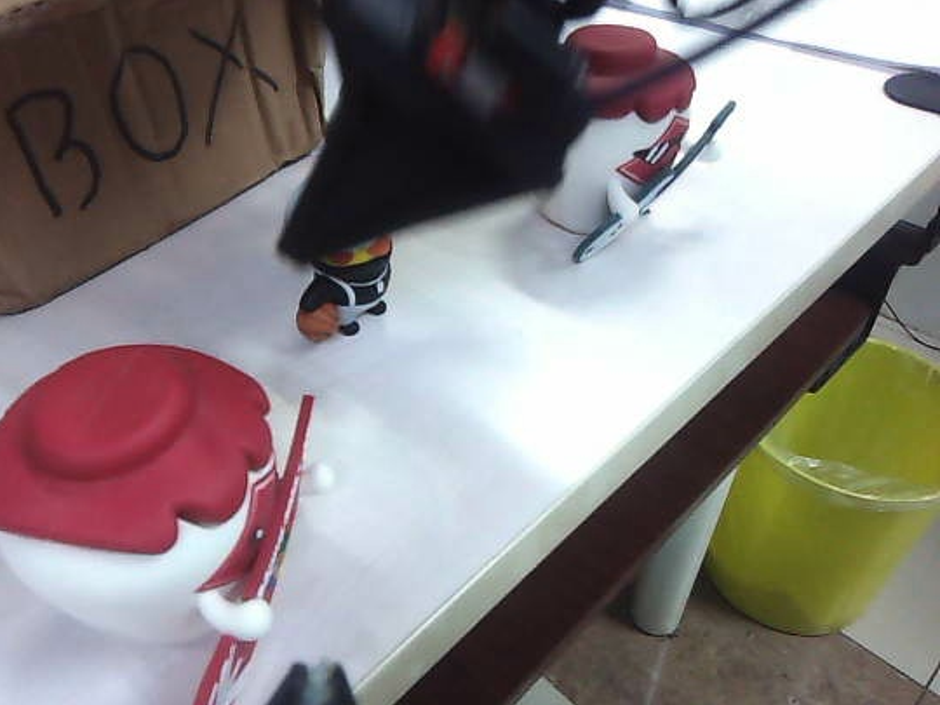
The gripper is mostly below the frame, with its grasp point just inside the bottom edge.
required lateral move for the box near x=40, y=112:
left
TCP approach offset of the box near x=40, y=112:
9 in
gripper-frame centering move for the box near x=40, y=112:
5 in left / 1 in up
